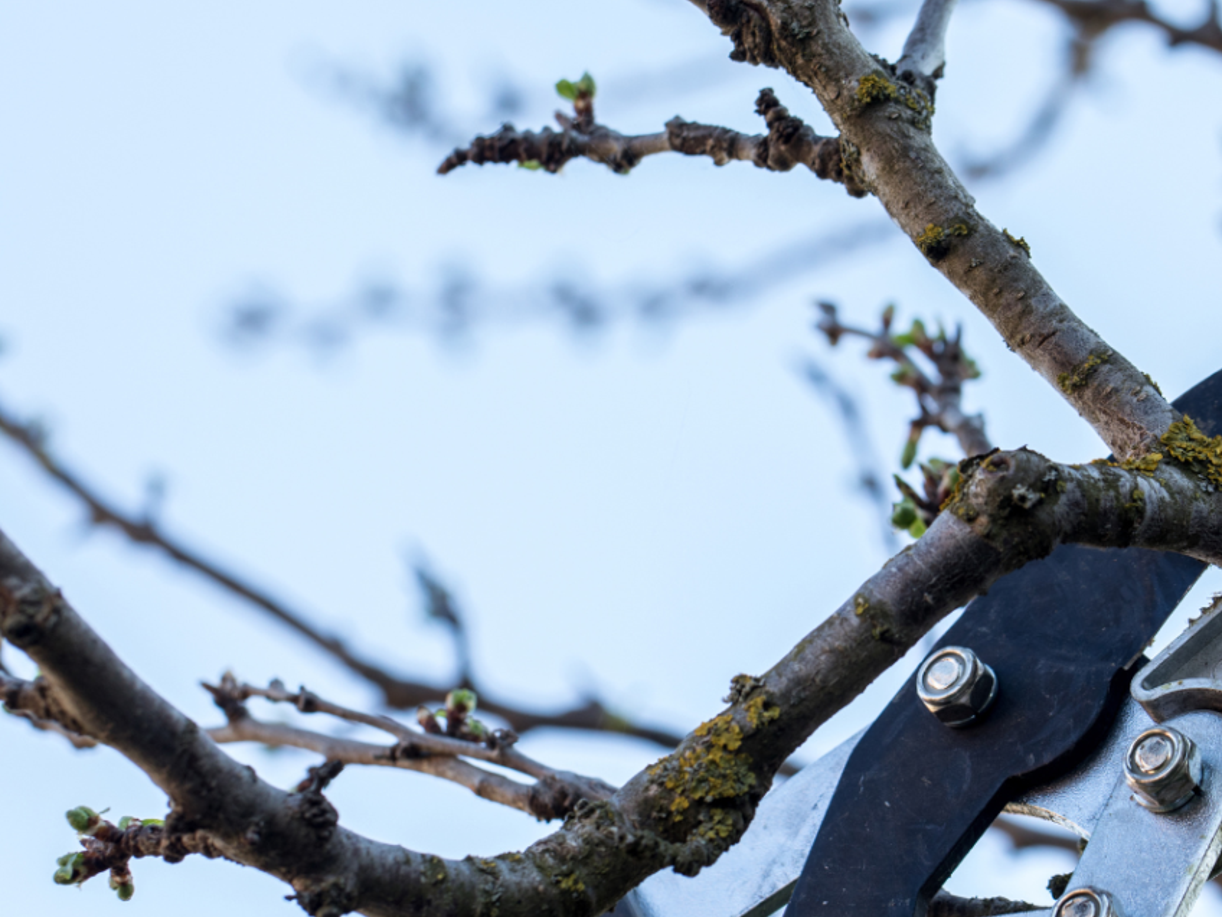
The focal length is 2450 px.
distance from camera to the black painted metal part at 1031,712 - 17.1 in
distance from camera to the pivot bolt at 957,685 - 17.2 in
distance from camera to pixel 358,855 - 12.5 in
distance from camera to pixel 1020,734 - 17.1 in
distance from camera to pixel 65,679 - 11.4 in
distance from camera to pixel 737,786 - 13.7 in
